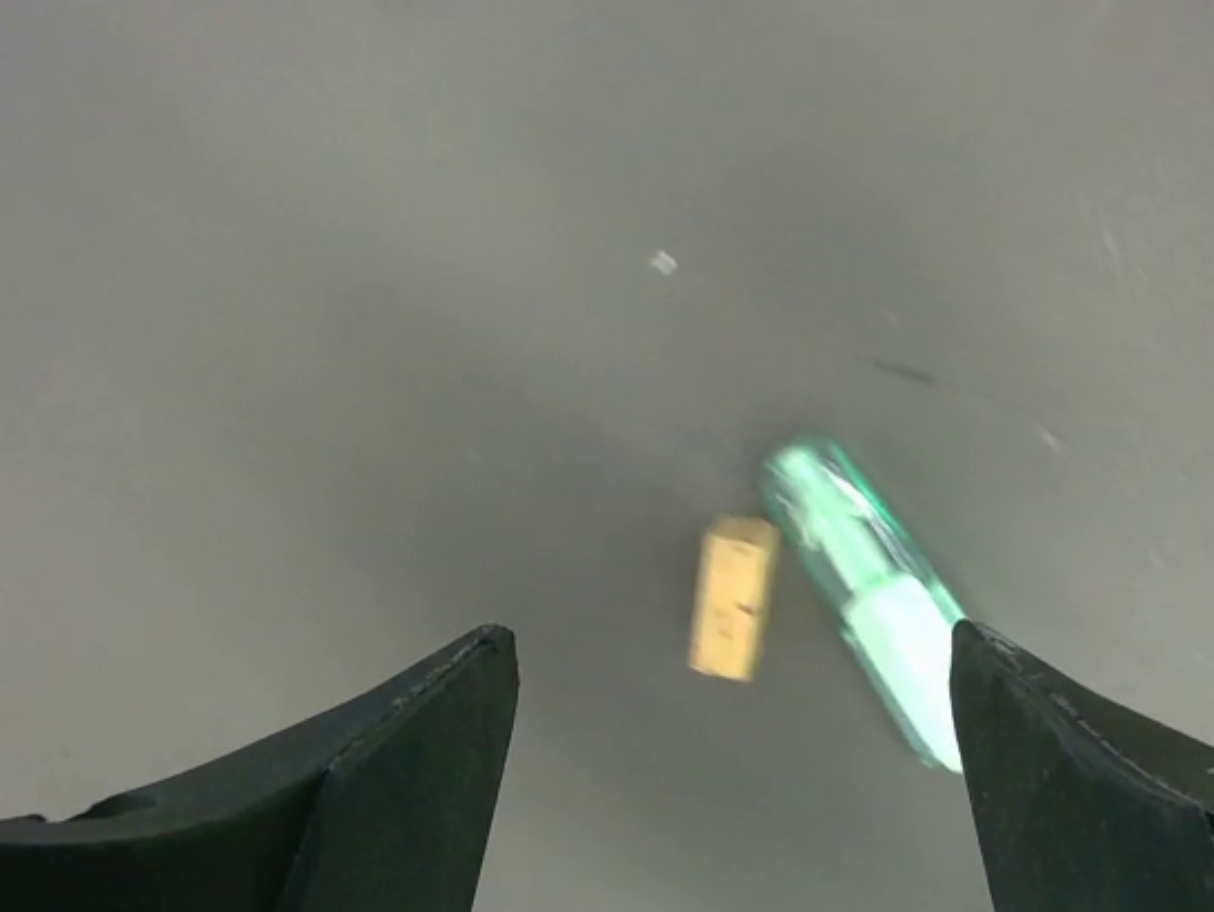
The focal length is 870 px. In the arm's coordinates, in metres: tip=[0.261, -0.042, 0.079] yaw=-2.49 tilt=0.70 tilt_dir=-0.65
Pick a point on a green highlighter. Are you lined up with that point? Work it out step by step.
Green highlighter: at (868, 601)
Going straight down, the gripper lands at: (785, 570)
Gap right in the picture ≈ 0.019 m
Gap up in the picture ≈ -0.006 m
Picture right, in the arm's axes = (cos(yaw), sin(yaw)) = (cos(-2.49), sin(-2.49)) = (-0.795, -0.606)
Picture up, in the arm's axes = (-sin(yaw), cos(yaw)) = (0.606, -0.795)
Move = gap right · picture right + gap up · picture up = 0.019 · (-0.795, -0.606) + (-0.006) · (0.606, -0.795) = (-0.019, -0.007) m
Target = tip + move = (0.261, -0.042) + (-0.019, -0.007) = (0.242, -0.049) m
Distance to move = √((-0.019)² + (-0.007)²) = 0.02025 m
Lined up (within 0.02 m)? 0.02025 ≥ 0.02, so no
